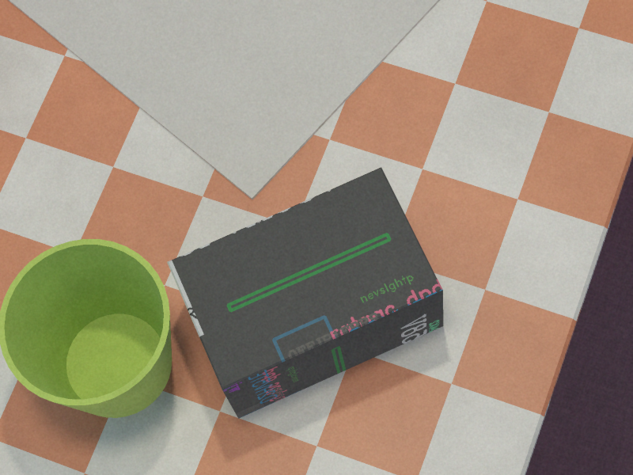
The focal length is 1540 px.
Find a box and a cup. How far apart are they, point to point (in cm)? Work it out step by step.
Box: at (309, 292), depth ≈ 76.0 cm
Cup: at (89, 328), depth ≈ 82.6 cm
Difference in the image plane ≈ 12.1 cm
Depth difference = 82.6 - 76.0 = 6.6 cm
Distance = √(difference in the image plane² + depth difference²) = √(12.1² + 6.6²) = 13.8 cm
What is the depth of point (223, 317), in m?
0.76
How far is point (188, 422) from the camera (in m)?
0.81
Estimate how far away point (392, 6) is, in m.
0.88
